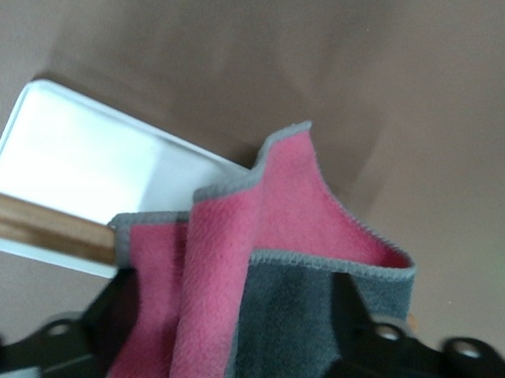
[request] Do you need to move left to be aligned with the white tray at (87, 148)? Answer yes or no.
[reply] yes
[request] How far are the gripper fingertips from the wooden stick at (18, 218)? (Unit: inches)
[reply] 3.5 inches
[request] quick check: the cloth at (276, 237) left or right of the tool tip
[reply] right
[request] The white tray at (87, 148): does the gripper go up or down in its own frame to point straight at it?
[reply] up
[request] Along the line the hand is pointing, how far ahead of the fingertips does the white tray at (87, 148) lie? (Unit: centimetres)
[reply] 6.4 centimetres
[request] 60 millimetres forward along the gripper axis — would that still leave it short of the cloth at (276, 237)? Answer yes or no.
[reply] no
